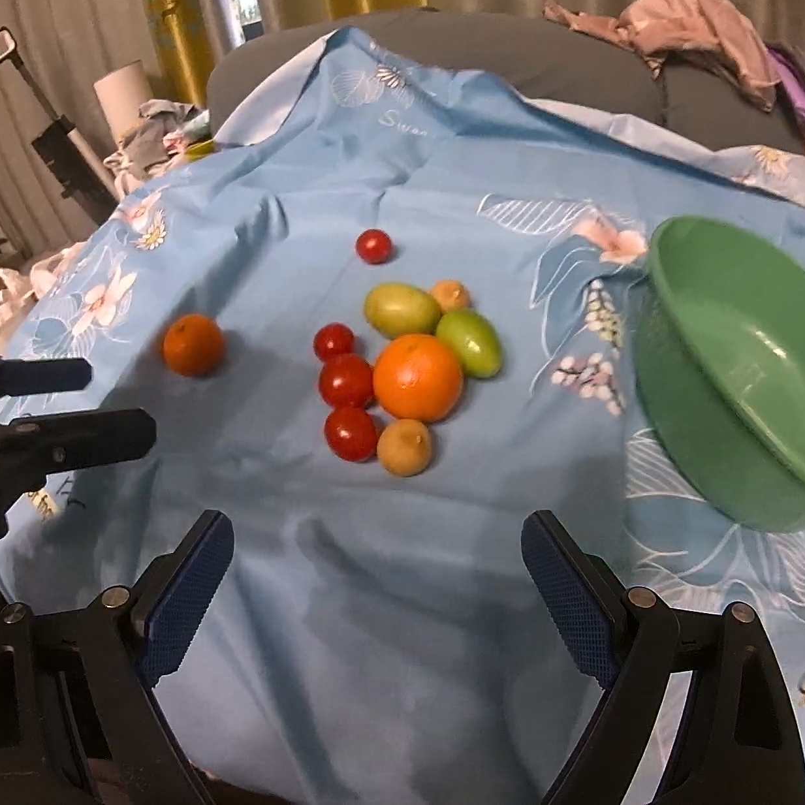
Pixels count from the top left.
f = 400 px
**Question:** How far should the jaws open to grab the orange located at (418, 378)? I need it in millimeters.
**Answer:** I'd estimate 43 millimeters.

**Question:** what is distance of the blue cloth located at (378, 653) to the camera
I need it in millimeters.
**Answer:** That's 142 millimeters.

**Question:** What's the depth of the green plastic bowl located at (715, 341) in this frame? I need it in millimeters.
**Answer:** Depth: 203 millimeters.

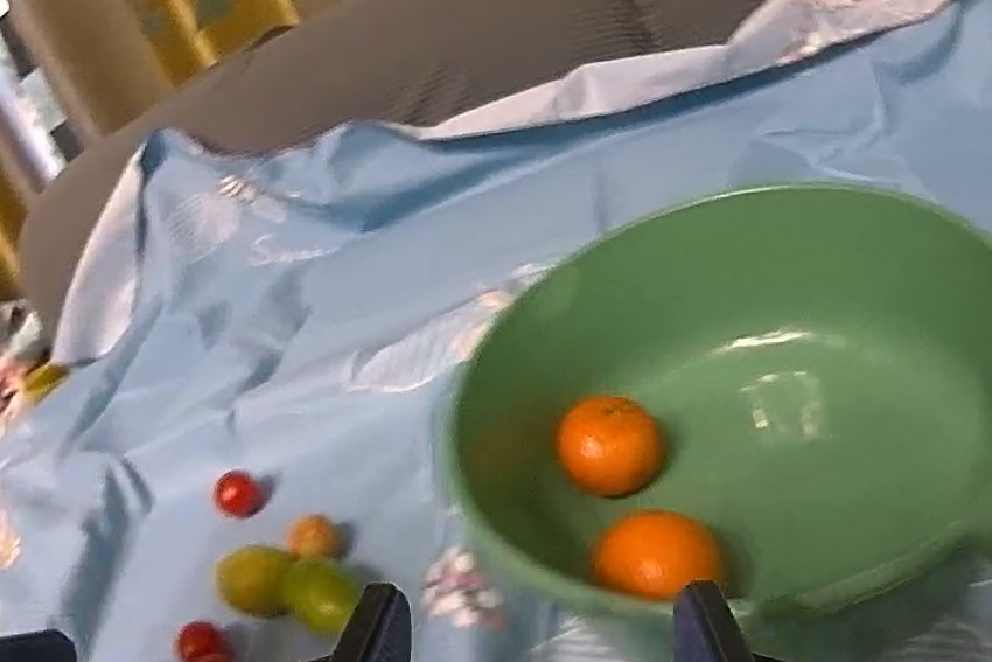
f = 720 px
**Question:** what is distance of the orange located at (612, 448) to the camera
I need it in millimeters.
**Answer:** That's 278 millimeters.

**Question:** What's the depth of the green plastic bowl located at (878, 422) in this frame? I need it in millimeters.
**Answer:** Depth: 265 millimeters.

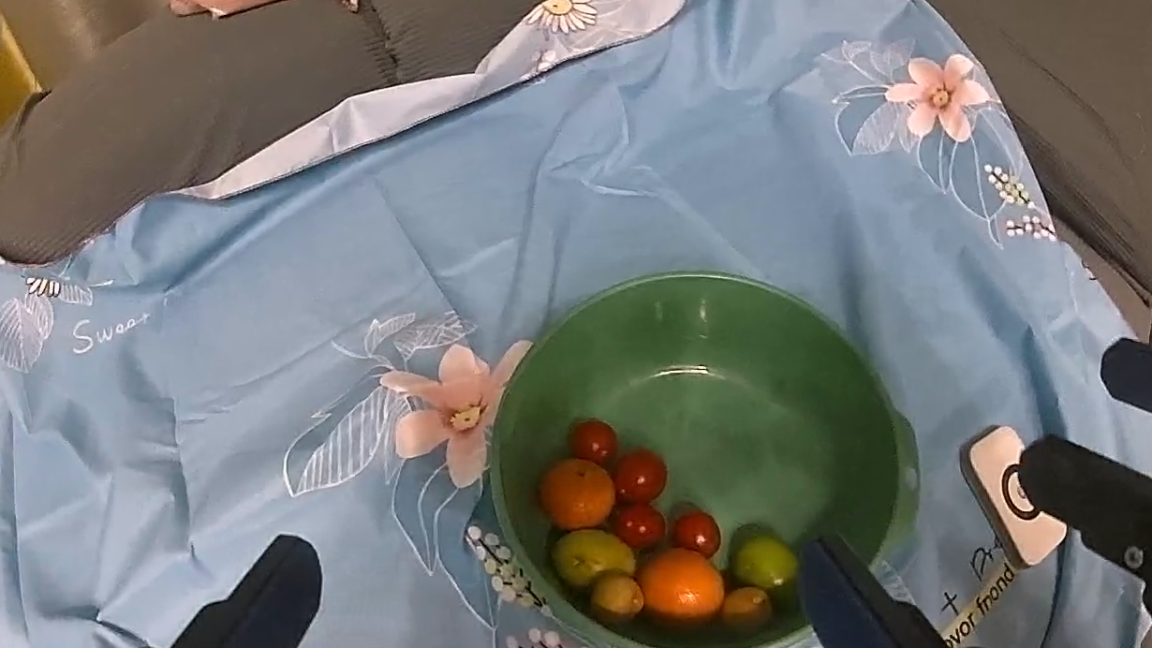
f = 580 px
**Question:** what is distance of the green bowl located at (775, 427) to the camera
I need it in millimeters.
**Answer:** That's 336 millimeters.

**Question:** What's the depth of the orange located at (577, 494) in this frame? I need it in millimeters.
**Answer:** Depth: 298 millimeters.

